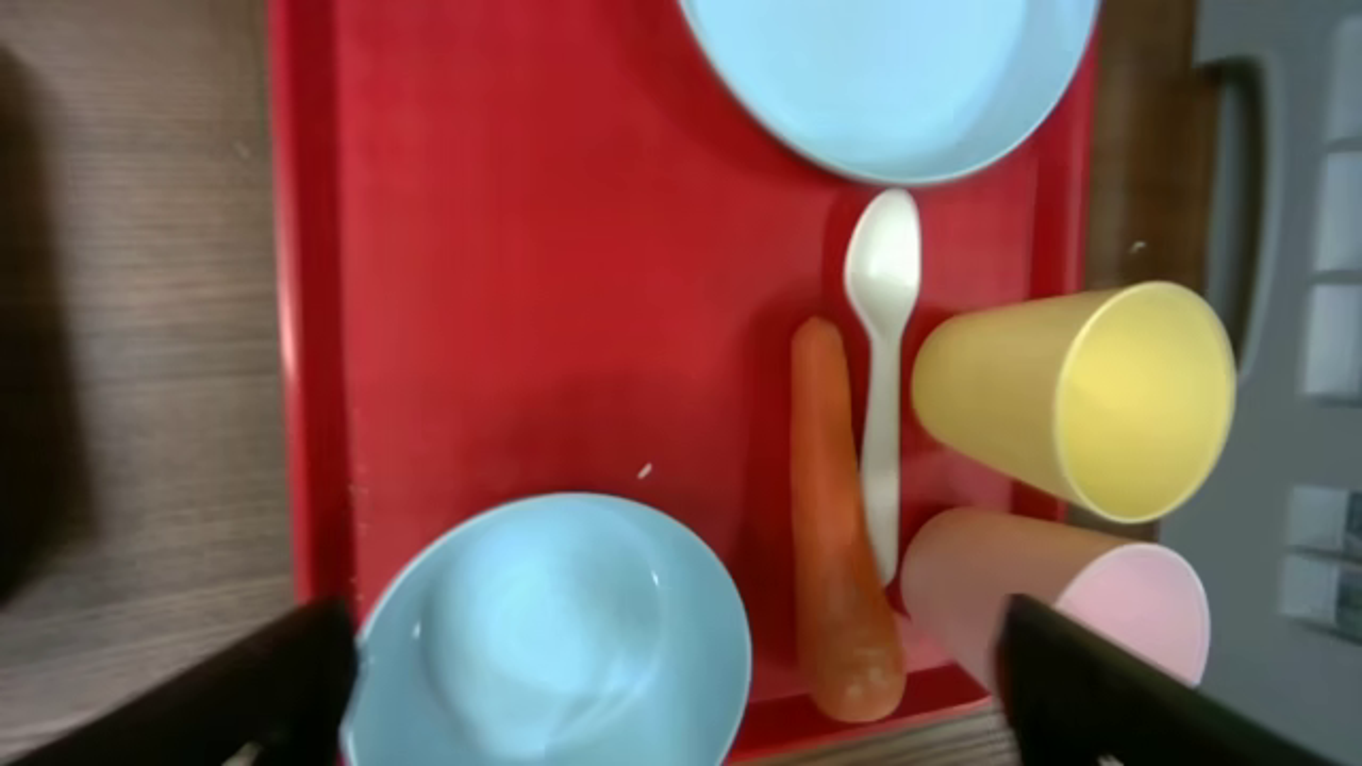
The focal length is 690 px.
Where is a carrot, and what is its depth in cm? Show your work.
Location: (848, 635)
Endpoints: (791, 352), (862, 720)
Span in pixels = sqrt((862 - 791)^2 + (720 - 352)^2) = 375 px
Actual span: about 13.5 cm
Depth = focal length * actual span / span in pixels = 690 * 13.5 / 375 = 24.8 cm
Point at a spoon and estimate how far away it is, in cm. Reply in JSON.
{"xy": [882, 277], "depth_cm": 26.6}
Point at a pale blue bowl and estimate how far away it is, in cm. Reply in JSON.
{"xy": [556, 639], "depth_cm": 24.5}
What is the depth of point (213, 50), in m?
0.202
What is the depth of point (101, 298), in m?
0.198
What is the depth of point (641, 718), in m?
0.247
